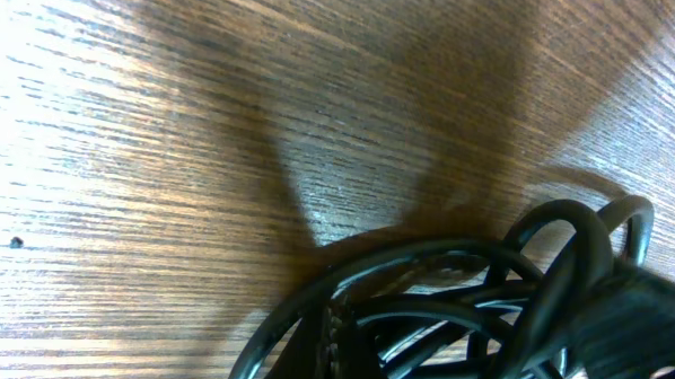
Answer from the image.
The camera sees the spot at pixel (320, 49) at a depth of 6 centimetres.
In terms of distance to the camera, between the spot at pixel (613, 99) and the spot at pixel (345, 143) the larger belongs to the spot at pixel (613, 99).
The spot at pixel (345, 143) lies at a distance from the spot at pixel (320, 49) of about 2 centimetres.
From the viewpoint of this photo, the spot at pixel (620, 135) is 10 centimetres away.
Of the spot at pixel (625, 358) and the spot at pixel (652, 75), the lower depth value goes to the spot at pixel (625, 358).
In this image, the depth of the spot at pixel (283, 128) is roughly 7 centimetres.
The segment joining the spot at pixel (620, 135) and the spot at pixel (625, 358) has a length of 6 centimetres.
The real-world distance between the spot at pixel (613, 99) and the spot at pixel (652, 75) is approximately 1 centimetre.
